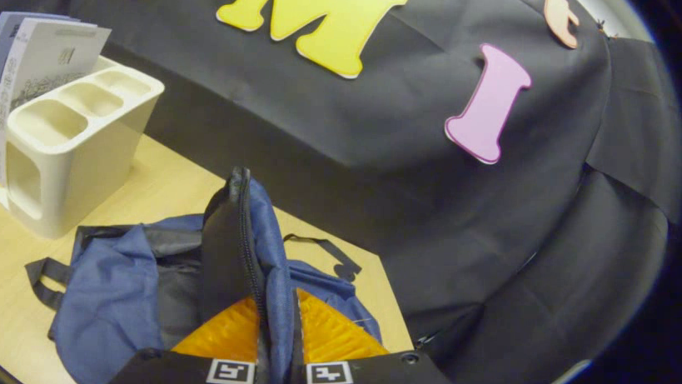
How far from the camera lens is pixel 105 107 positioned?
229mm

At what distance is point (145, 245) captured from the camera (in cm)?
23.8

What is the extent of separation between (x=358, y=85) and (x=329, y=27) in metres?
0.158

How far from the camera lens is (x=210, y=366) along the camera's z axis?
5.9 centimetres

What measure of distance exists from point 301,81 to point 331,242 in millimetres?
407

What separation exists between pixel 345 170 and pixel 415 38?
37.4 centimetres

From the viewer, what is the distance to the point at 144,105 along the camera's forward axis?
27.1cm

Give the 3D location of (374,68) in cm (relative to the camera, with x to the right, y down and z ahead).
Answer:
(8.2, -28.7, 51.9)

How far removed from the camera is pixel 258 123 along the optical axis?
20.94 inches

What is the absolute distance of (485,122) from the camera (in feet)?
1.765

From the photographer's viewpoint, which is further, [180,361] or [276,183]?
[276,183]

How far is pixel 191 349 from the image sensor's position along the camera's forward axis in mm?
70

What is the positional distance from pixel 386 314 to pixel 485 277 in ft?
1.211

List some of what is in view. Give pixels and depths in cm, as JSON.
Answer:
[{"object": "bag", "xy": [118, 291], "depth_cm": 17.9}]

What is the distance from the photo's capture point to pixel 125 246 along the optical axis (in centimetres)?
22.0

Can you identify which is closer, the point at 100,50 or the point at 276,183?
the point at 100,50

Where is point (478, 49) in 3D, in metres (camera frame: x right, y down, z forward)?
(0.353, -0.371, 0.514)

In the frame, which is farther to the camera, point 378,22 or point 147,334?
point 378,22
